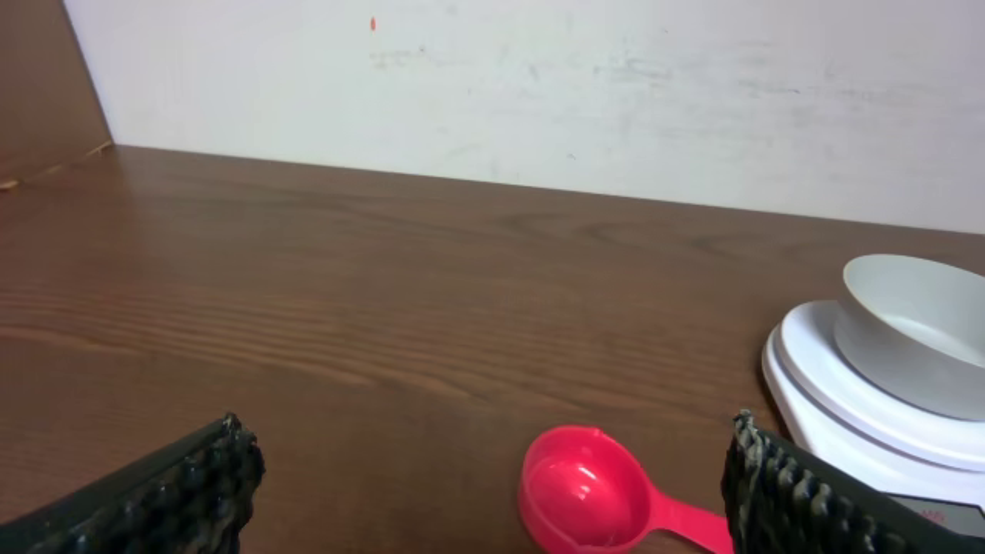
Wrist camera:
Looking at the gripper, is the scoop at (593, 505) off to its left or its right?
right
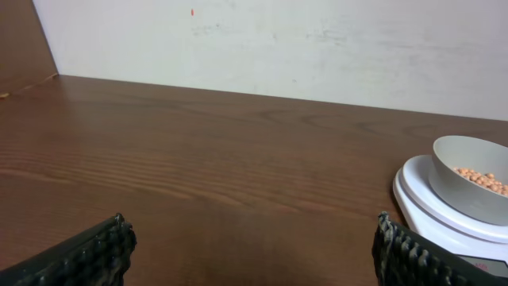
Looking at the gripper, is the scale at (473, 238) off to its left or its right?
right
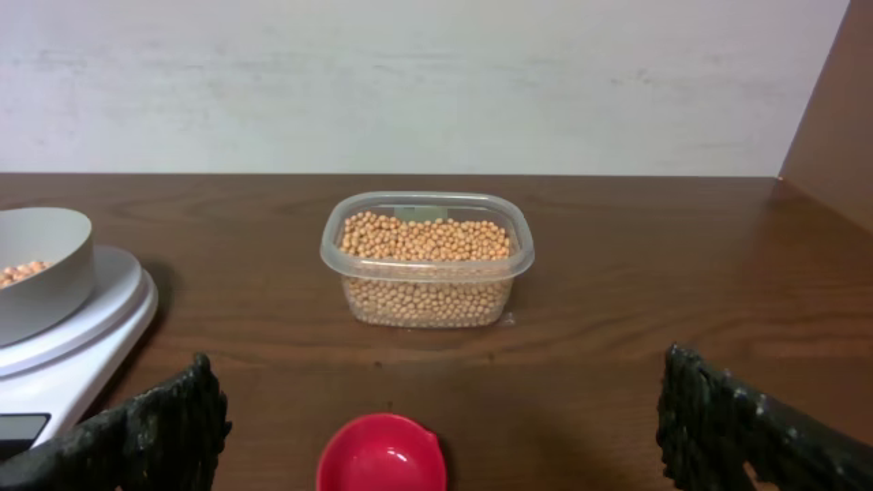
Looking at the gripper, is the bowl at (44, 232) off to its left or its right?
left
